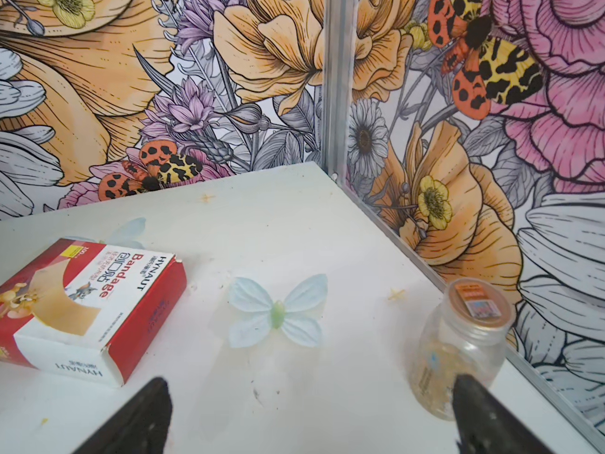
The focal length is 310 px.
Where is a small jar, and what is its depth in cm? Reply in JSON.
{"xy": [464, 354], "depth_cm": 19.6}
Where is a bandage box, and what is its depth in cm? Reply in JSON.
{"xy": [73, 310], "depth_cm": 25.5}
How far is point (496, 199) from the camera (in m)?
0.32
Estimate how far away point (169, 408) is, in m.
0.09
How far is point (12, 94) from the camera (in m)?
0.38
